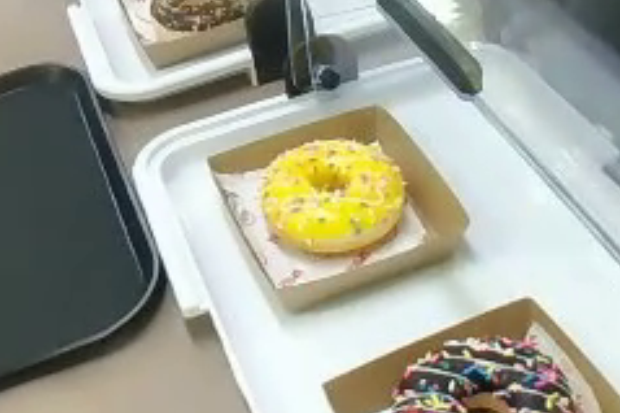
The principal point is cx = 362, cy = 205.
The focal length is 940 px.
In the camera's frame, with x right, y down, z forward, what is the (x, y, z) position of the yellow donut in centimeters?
(-1.6, -0.5, 57.6)
